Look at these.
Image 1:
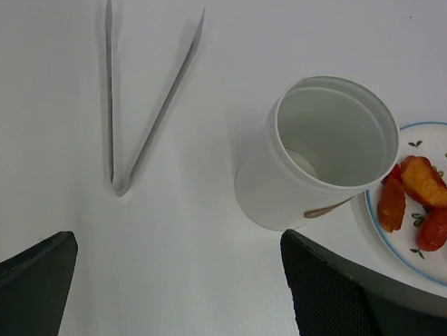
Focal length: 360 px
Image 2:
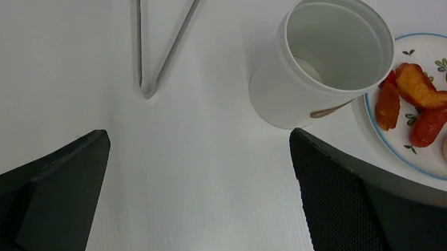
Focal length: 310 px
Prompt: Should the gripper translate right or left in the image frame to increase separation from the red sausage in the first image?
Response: Left.

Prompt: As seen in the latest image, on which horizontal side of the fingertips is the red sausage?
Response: Right.

